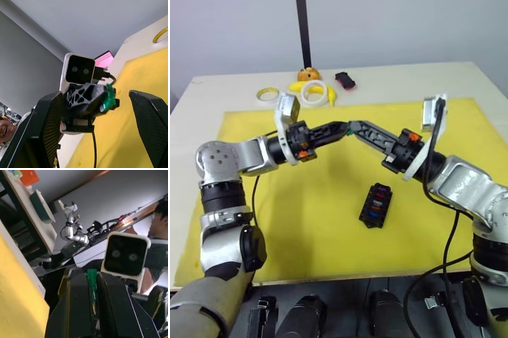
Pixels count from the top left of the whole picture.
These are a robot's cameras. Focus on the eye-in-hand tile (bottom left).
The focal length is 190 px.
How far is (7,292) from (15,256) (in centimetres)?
19.4

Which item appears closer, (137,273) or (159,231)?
(137,273)

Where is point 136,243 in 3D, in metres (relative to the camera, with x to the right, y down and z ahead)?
(0.056, -0.012, 0.213)

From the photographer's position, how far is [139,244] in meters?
0.212

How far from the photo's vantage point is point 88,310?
0.065 meters

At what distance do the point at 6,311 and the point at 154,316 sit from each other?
28.3 cm

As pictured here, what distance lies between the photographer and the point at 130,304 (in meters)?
0.070

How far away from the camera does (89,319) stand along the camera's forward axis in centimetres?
6.2

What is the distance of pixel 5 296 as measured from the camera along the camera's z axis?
0.377 meters

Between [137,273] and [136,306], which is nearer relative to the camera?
[136,306]

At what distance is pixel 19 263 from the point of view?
1.880 feet

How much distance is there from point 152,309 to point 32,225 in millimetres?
1253

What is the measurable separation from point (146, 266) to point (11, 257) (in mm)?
424

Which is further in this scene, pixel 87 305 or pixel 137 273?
pixel 137 273

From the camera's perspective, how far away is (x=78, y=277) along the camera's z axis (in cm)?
8.4

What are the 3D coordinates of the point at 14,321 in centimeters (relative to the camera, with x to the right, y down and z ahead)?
(-13.5, 13.0, 36.0)

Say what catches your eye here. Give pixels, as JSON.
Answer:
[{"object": "small green fuse", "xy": [91, 281]}]

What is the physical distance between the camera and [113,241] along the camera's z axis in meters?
0.219
